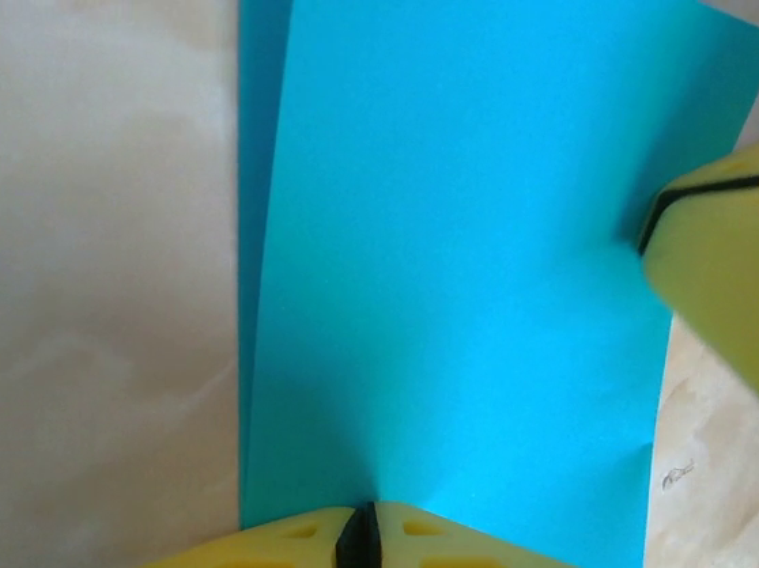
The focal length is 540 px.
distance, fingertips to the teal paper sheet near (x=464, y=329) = 39 mm
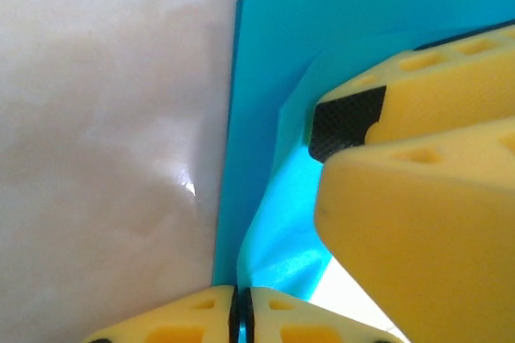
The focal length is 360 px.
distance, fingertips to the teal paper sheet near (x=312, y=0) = 75 mm
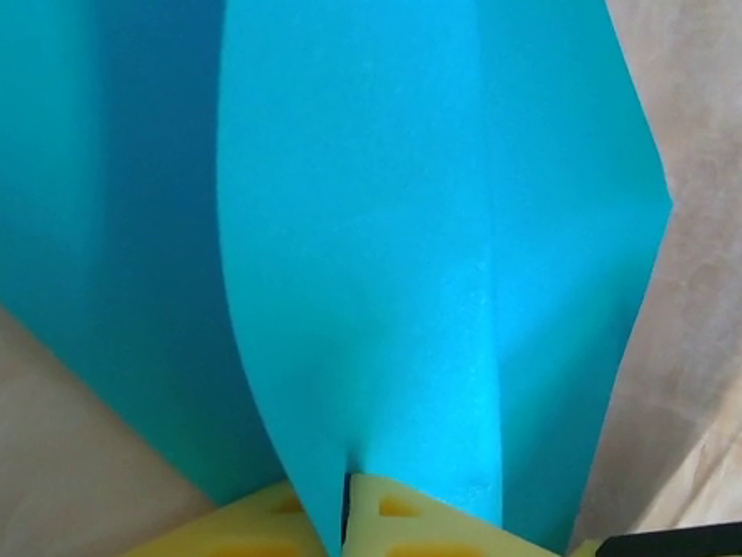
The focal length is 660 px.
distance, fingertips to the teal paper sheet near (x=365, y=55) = 62 mm
